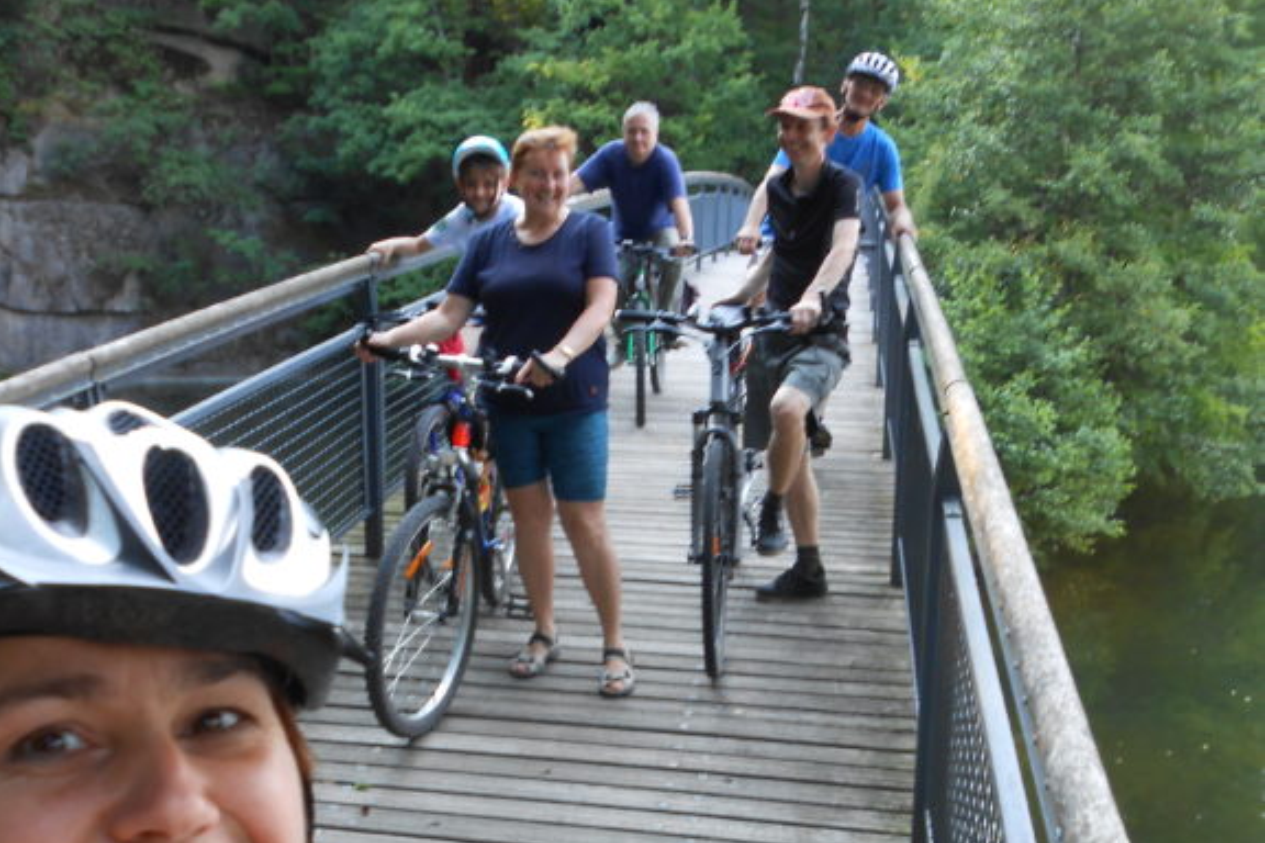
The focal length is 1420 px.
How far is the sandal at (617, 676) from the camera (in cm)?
422.9
